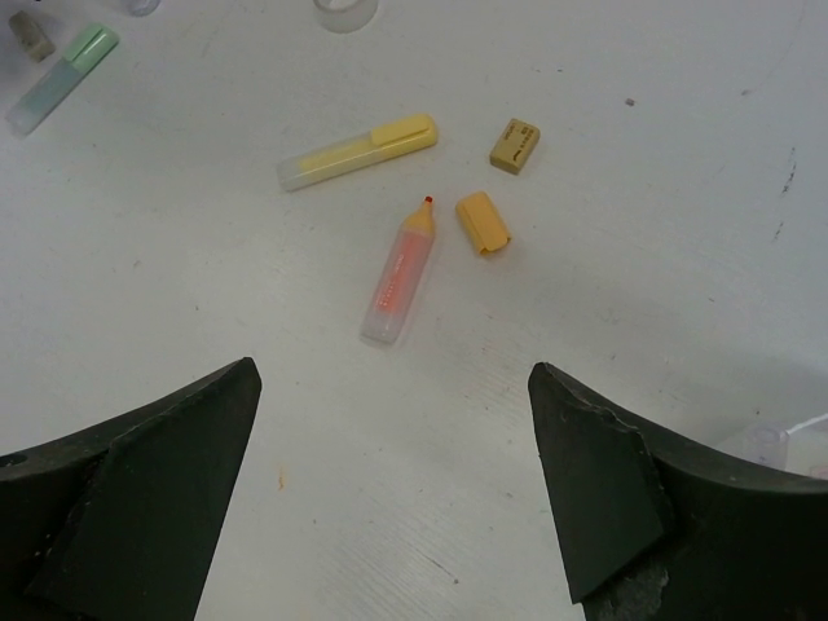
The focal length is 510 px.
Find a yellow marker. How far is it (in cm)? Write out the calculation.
Pixel: (409, 135)
Opposite edges: (279, 176), (435, 126)
Apparent size = √((435 - 279)² + (176 - 126)²) = 164 px
Real size ≈ 11.9 cm
Depth = focal length × real size / apparent size = 510 × 11.9 / 164 = 37.0 cm
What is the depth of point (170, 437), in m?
0.098
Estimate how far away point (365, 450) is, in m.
0.313
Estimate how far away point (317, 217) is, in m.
0.364
